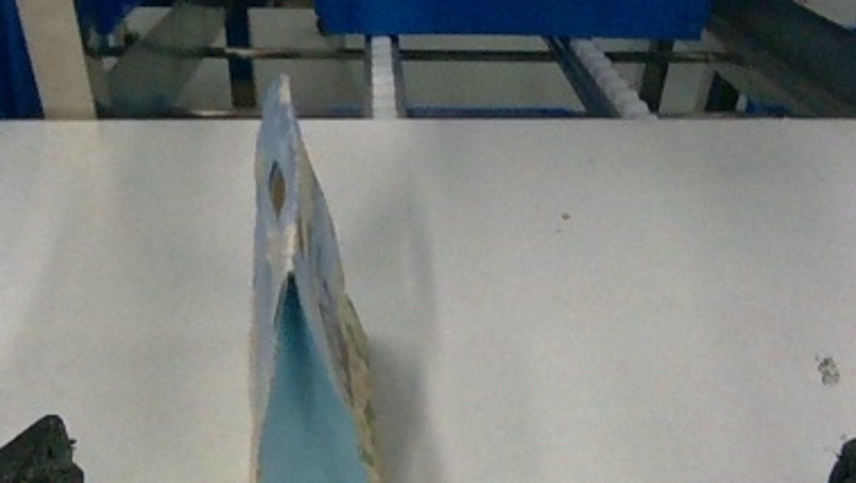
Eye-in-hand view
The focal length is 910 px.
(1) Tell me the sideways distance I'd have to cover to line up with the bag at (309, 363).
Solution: 1.3 inches left, roughly.
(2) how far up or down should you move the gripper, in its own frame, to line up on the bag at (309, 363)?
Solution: The gripper should go 4.9 inches down.
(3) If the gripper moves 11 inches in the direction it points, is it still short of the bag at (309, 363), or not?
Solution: No.
